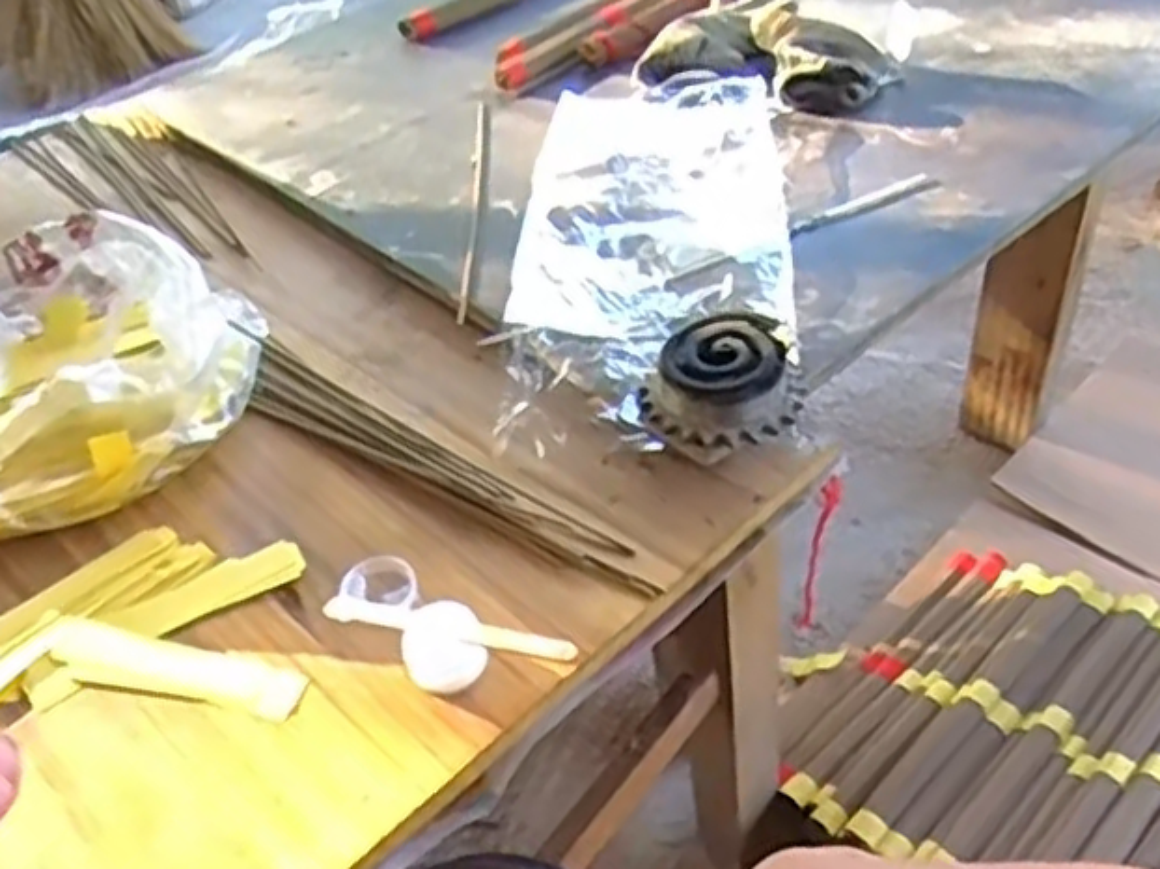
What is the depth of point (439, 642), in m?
0.509
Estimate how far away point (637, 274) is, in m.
0.733
